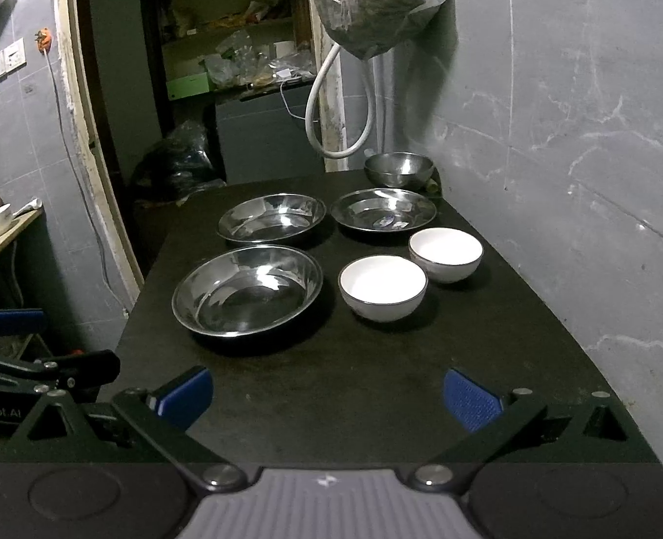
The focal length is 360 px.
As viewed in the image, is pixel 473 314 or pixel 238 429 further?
pixel 473 314

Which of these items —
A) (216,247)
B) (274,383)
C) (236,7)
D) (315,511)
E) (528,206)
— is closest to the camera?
(315,511)

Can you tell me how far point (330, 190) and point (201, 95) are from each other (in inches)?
65.69

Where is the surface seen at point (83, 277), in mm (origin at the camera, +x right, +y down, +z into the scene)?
(-859, 19, 1048)

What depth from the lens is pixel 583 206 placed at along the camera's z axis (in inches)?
11.10

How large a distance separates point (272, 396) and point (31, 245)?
1.19 meters

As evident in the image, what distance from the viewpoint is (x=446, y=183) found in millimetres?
598

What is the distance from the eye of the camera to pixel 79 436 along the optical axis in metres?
0.06

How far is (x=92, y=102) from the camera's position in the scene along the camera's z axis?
2.792ft

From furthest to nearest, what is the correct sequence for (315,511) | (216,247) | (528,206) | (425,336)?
(216,247) → (528,206) → (425,336) → (315,511)

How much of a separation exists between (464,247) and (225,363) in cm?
29.7

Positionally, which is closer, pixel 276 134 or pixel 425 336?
pixel 425 336

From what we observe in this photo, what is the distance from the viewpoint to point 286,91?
4.000ft

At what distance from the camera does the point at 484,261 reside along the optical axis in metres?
0.44

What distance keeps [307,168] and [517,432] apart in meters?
1.39

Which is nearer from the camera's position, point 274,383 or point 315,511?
point 315,511

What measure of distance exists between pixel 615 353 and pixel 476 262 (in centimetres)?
18.1

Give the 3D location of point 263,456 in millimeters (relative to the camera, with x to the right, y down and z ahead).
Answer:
(-51, 138, 241)

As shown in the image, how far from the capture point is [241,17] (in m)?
1.68

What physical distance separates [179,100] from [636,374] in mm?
2282

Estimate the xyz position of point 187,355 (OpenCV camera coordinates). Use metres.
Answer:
(-0.145, 0.085, 0.337)

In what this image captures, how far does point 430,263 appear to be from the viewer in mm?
379

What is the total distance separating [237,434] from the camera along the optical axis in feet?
0.85
